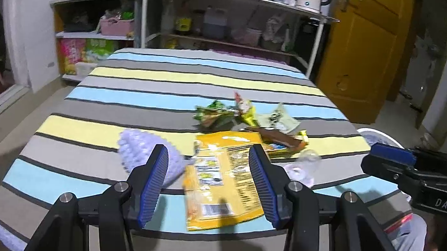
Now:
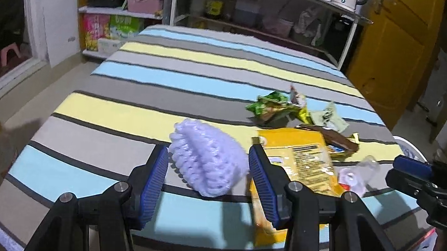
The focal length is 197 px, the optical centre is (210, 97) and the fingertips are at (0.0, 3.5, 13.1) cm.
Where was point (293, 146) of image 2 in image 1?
[229, 146]
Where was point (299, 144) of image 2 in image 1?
[235, 144]
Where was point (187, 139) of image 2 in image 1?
[128, 144]
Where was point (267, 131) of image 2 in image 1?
[205, 135]
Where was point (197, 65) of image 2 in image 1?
[156, 83]
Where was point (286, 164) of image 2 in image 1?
[221, 163]
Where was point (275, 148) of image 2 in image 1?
[209, 149]
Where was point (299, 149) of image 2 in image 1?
[234, 149]
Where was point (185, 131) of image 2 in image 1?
[126, 137]
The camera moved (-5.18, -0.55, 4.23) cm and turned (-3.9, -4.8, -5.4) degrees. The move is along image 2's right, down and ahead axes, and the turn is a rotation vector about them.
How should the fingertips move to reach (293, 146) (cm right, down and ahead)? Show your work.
Match in image 1: (229, 146)
Lens distortion: too large to triangulate
Depth by eye ≈ 19.1 cm
Right of the camera ≈ 8.9 cm
Down from the camera ≈ 5.2 cm
Offset = (right, down, depth) - fingertips = (8.9, 5.2, 19.1) - (0.0, 3.5, 13.1) = (8.9, 1.7, 6.0) cm
Would closing now pinch that exact spot? no
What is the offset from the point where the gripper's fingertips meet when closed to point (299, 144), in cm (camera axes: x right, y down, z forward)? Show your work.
Match in image 1: (235, 144)
Lens distortion: too large to triangulate
Depth by eye ≈ 19.4 cm
Right of the camera ≈ 9.7 cm
Down from the camera ≈ 5.1 cm
Offset = (right, down, depth) - fingertips = (9.7, 5.1, 19.4) - (0.0, 3.5, 13.1) = (9.7, 1.6, 6.3) cm
Would closing now pinch that exact spot? no
